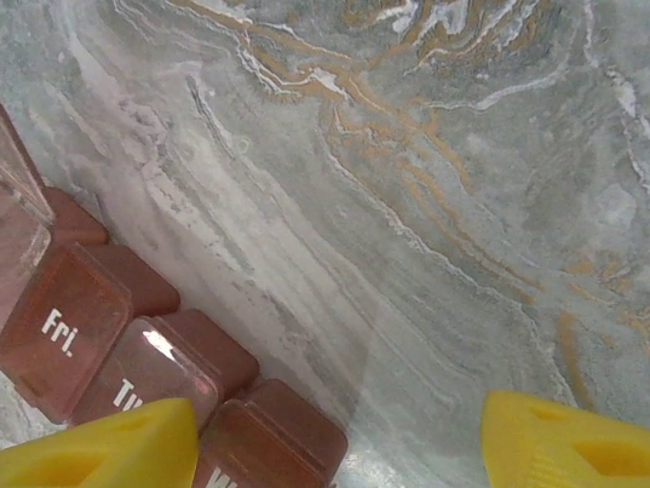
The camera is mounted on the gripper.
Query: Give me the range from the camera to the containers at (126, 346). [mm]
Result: approx. 109 mm
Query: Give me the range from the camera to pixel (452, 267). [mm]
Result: approx. 108 mm
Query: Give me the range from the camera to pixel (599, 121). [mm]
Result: approx. 99 mm
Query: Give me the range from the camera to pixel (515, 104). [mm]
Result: approx. 104 mm
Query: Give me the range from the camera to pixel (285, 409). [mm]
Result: approx. 105 mm
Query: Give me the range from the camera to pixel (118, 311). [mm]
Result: approx. 110 mm
